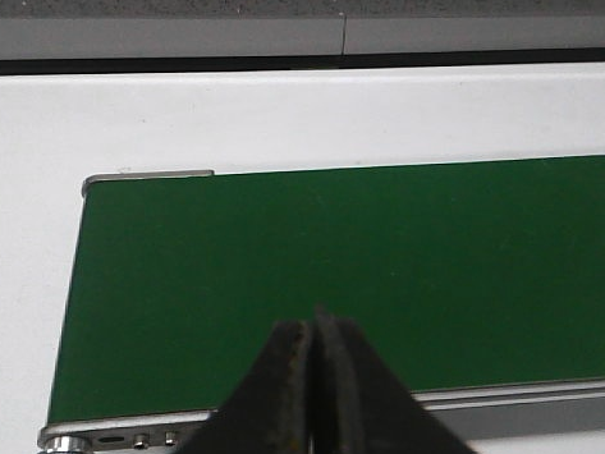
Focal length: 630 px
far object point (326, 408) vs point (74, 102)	point (74, 102)
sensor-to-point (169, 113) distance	52.0 cm
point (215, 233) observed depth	36.2 cm
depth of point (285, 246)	35.8 cm
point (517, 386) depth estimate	30.8 cm
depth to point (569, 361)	31.6 cm
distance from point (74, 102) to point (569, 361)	42.1 cm
